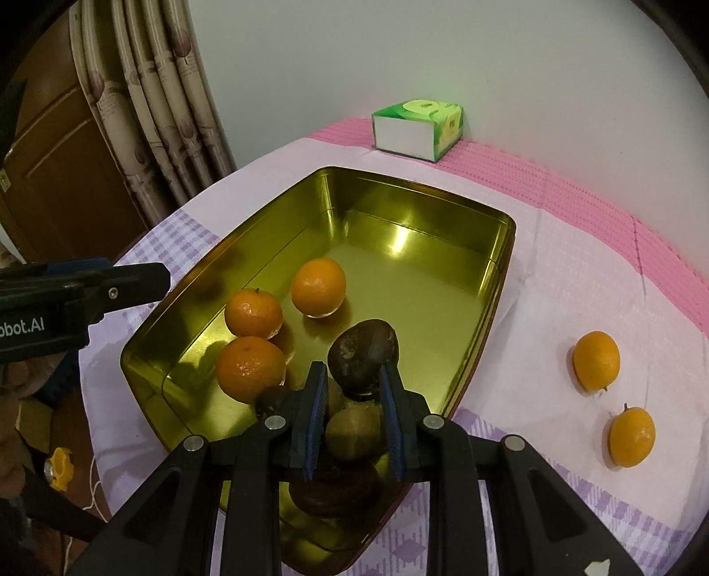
From where this photo was taken, how far away is point 405,402? (in inches) Round it. Just the number.
=> 3
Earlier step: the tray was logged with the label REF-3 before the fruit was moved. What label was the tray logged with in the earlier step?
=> REF-3
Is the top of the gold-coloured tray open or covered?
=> Open, with no lid
i need the depth for point 134,324
(in inches) Round it. Just the number.
=> 8
Depth to the spot @ 355,432, please. (in inches) Round it. Just the number.
=> 4
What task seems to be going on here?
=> A gripper seems to be picking up or placing dark, rounded objects in a shiny tray.
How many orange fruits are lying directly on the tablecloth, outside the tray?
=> Two orange fruits are lying on the tablecloth outside the tray.
Would you say point 225,212 or point 578,250 is farther from the camera?
=> point 225,212
